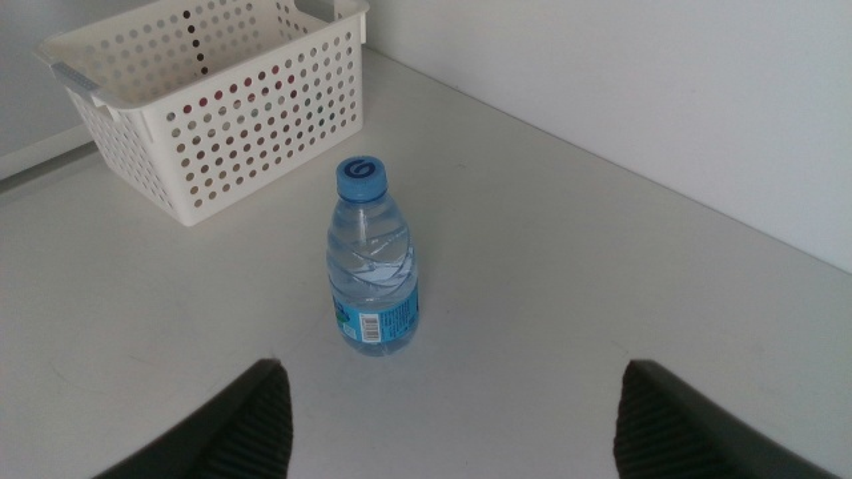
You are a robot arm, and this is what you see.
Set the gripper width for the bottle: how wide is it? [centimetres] Roughly 6 cm
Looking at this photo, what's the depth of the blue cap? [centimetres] Roughly 38 cm
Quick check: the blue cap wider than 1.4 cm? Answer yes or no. Yes
